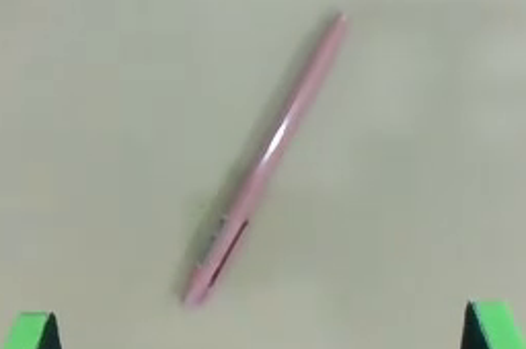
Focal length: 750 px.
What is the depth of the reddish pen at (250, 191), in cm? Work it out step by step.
Real span ≈ 13.9 cm
Endpoints: (192, 304), (342, 17)
Span in pixels = √((342 − 192)² + (304 − 17)²) = 324 px
Distance = focal length × real span ÷ span in pixels = 750 × 13.9 ÷ 324 = 32.2 cm
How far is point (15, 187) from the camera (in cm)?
31.6
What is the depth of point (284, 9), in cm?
30.9
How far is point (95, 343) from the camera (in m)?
0.326
